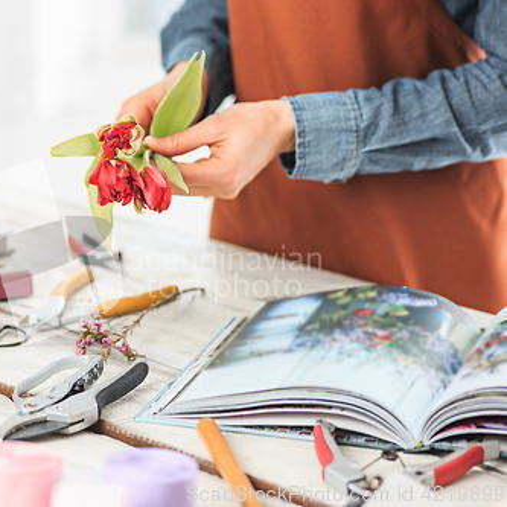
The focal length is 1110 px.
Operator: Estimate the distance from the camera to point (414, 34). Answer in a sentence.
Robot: I'd say 1.330 m.
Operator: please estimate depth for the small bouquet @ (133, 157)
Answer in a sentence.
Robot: I'd say 1.119 m.
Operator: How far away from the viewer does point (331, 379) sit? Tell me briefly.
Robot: Approximately 0.947 m.
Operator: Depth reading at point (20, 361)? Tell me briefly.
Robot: Roughly 1.072 m.
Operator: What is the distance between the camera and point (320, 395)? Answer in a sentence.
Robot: That's 0.931 m.
